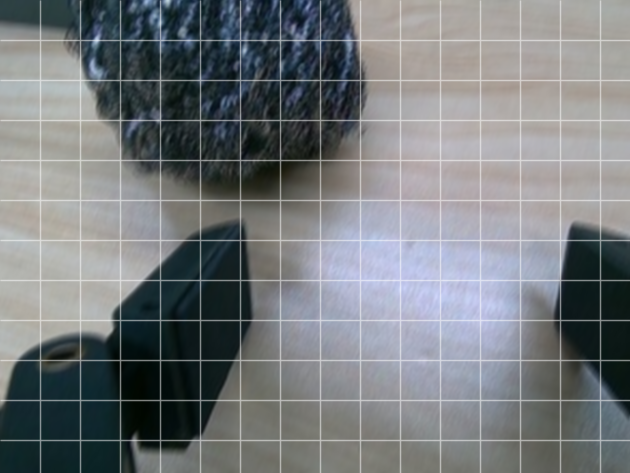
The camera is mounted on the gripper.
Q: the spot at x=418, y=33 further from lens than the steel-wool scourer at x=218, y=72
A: Yes.
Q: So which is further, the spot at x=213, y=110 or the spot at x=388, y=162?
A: The spot at x=388, y=162.
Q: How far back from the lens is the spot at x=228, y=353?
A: Approx. 3 in.
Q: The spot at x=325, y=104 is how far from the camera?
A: Approx. 4 in.
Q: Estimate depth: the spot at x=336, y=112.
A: Approx. 4 in.
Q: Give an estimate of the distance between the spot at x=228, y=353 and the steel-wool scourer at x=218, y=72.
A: Approx. 2 in.
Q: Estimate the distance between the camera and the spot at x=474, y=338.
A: Approx. 4 in.
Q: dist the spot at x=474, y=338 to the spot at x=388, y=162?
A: Approx. 2 in.
